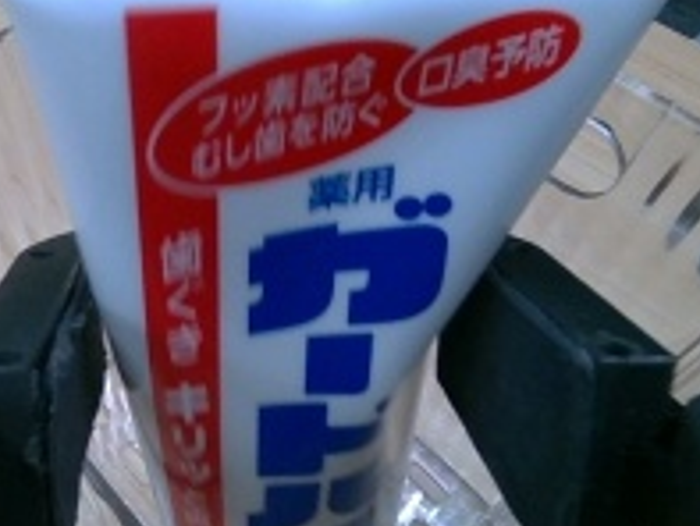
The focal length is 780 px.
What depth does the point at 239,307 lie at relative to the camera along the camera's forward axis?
0.070 metres

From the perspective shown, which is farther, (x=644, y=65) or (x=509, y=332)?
(x=644, y=65)

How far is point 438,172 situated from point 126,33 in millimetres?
27

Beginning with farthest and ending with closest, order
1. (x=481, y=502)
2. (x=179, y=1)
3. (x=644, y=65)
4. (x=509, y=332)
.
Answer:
(x=644, y=65)
(x=481, y=502)
(x=509, y=332)
(x=179, y=1)

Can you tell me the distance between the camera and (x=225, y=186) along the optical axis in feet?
0.199

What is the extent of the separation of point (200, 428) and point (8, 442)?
0.066 ft

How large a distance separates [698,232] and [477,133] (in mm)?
78

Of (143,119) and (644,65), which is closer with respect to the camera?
(143,119)

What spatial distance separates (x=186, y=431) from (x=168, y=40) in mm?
44

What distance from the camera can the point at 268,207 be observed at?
0.063m

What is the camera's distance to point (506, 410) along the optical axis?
0.284ft

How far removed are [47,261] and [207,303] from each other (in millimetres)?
27

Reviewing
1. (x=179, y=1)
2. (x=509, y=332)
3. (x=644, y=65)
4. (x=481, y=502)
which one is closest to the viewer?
(x=179, y=1)

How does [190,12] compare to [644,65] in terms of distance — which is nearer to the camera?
[190,12]

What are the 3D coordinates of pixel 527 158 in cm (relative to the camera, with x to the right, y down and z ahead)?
(1.4, -0.9, 6.6)

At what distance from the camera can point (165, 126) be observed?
2.20 inches

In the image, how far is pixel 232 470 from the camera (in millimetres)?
84

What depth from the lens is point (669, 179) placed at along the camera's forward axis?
126 millimetres

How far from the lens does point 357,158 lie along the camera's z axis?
0.062 m

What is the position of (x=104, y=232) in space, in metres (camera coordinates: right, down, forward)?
(-0.021, -0.003, 0.064)

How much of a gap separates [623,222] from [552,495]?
6.9cm

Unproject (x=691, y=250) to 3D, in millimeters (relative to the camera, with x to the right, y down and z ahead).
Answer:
(52, -2, 130)

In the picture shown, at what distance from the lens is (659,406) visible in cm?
7.5
